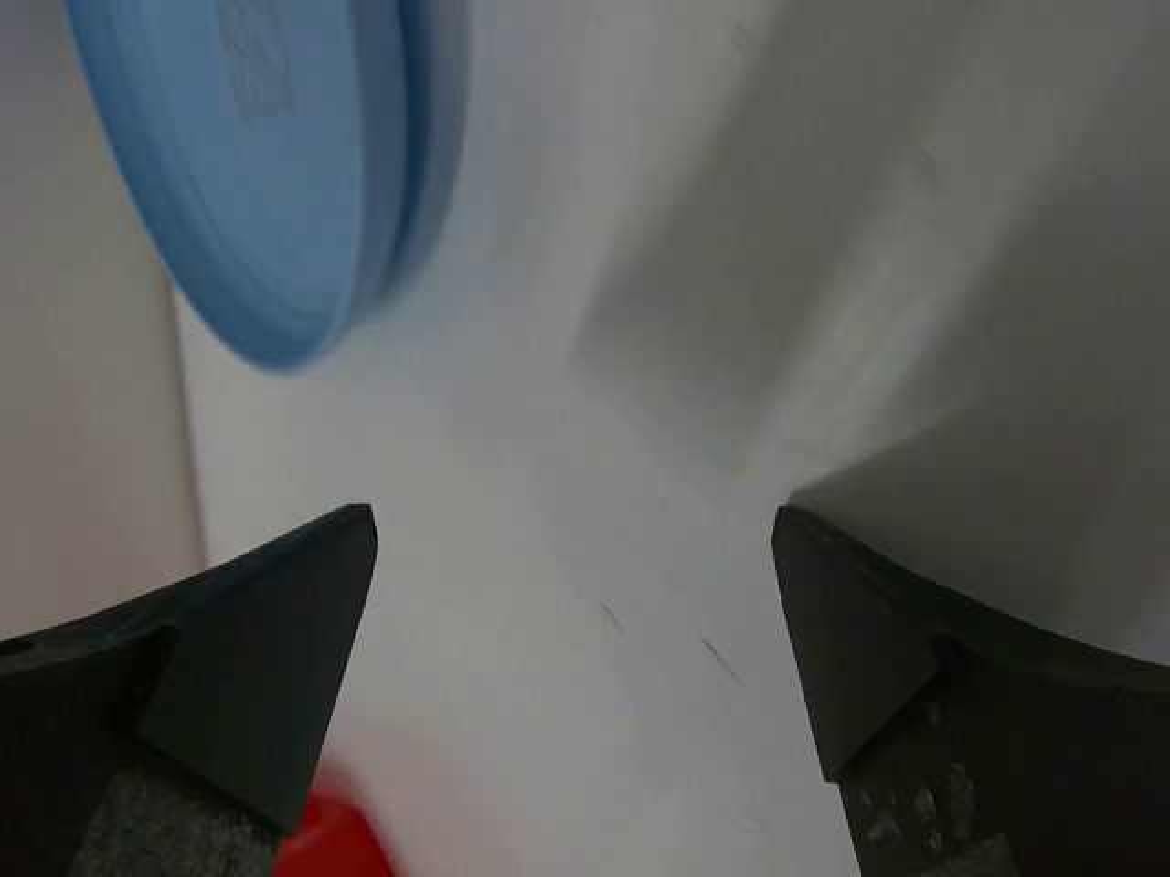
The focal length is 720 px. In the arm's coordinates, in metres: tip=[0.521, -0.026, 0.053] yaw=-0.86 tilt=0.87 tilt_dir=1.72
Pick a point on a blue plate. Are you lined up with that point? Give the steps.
Blue plate: pixel (262, 119)
Spot straight below the gripper: (672, 473)
Error right in the image ≈ -0.185 m
Error up in the image ≈ 0.073 m
Image right, in the arm's axes = (cos(yaw), sin(yaw)) = (cos(-0.86), sin(-0.86)) = (0.652, -0.758)
Image up, in the arm's axes = (-sin(yaw), cos(yaw)) = (0.758, 0.652)
Move = error right * image right + error up * image up = -0.185 * (0.652, -0.758) + 0.073 * (0.758, 0.652) = (-0.065, 0.188) m
Target = tip + move = (0.521, -0.026) + (-0.065, 0.188) = (0.456, 0.162) m
Length of the move = sqrt((-0.065)^2 + 0.188^2) = 0.199 m
Lined up (within 0.02 m)? 0.199 >= 0.02, so no
